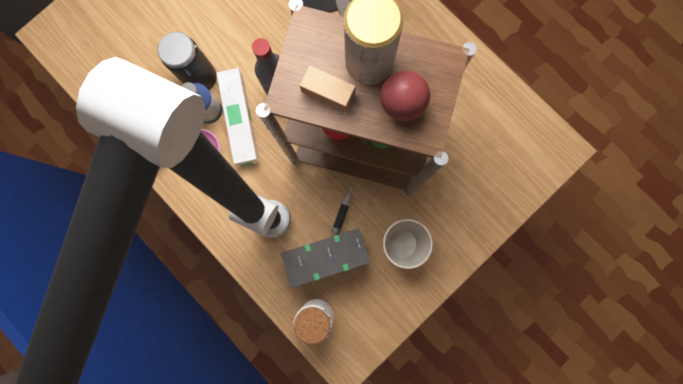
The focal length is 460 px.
Is the cup at column 408, row 244 in excess of 20 inches from the lens?
a: Yes
b: No
a: Yes
what is distance between the cup at column 408, row 244 and the point at column 279, row 382
a: 21.1 inches
b: 36.5 inches
b: 36.5 inches
Is the box at column 327, row 88 nearer to the camera than the marker at column 341, row 214, or the other way round?
a: the box
b: the marker
a: the box
Find the distance between the point at column 279, row 382 and the camera.
a: 117.8 inches
b: 63.0 inches
c: 33.7 inches
d: 220.4 inches
b: 63.0 inches
What's the depth of the point at column 202, row 32 in this frame?
a: 74.8 inches
b: 39.9 inches
c: 140.3 inches
d: 263.0 inches
b: 39.9 inches
does the point at column 388, row 142 sit further than 20 inches away from the lens
a: Yes
b: No
a: Yes
Depth comparison between the point at column 177, row 111 and the point at column 65, row 376: which is farther?
a: the point at column 65, row 376
b: the point at column 177, row 111
a: the point at column 65, row 376
Find the depth of the point at column 373, row 191.
a: 19.0 inches
b: 75.5 inches
c: 37.9 inches
c: 37.9 inches
